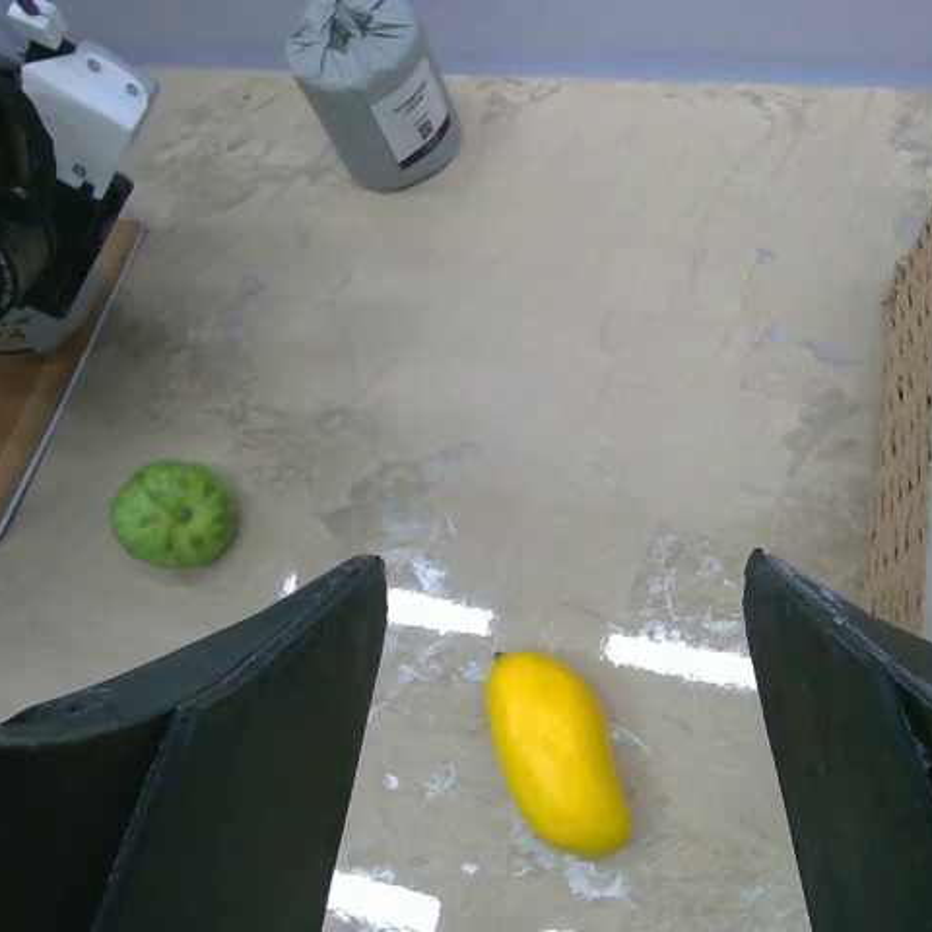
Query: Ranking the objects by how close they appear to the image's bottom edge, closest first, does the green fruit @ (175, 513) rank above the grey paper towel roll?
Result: yes
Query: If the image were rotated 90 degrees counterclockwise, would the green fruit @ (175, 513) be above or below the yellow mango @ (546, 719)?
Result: below
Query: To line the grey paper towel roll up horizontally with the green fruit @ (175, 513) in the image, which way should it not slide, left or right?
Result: right
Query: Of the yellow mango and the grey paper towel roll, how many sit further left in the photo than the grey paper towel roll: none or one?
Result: none
